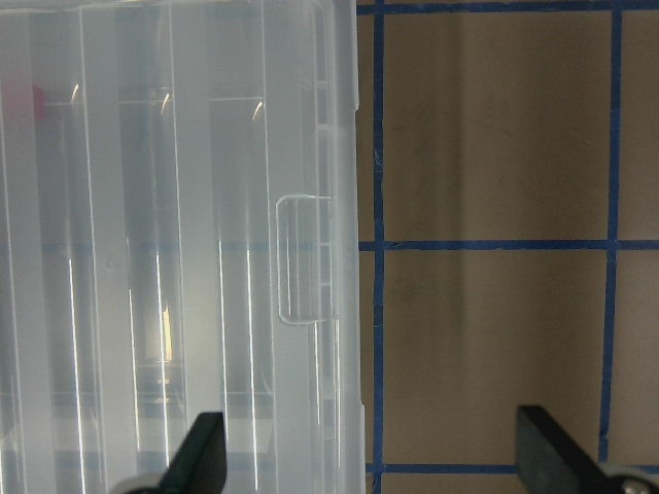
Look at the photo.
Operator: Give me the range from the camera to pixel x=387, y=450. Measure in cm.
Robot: 51.0 cm
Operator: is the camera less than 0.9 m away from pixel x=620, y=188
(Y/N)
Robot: Y
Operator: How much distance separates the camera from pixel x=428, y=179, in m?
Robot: 0.490 m
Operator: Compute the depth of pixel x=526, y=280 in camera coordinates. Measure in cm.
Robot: 49.4 cm
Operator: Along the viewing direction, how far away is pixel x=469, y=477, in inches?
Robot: 20.1 in
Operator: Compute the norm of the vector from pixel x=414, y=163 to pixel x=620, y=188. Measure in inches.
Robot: 8.3 in
